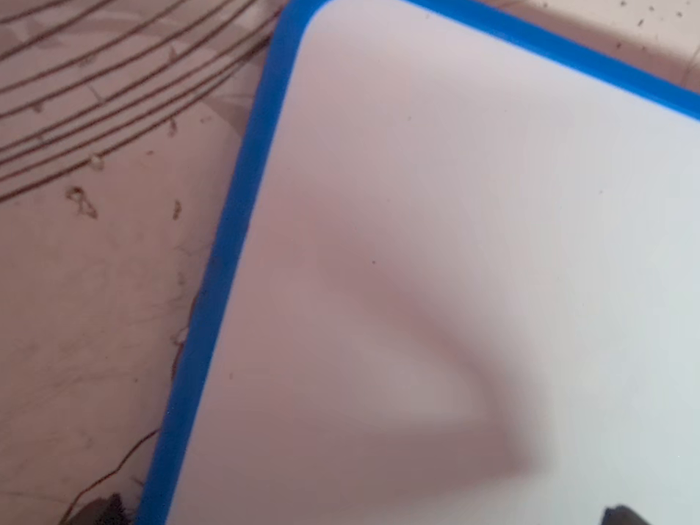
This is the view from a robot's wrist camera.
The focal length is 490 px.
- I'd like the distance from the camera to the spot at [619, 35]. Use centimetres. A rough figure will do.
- 14 centimetres
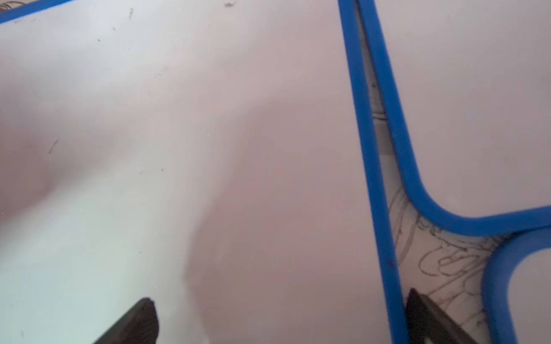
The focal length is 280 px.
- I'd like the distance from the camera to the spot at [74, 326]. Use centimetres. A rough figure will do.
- 13 centimetres
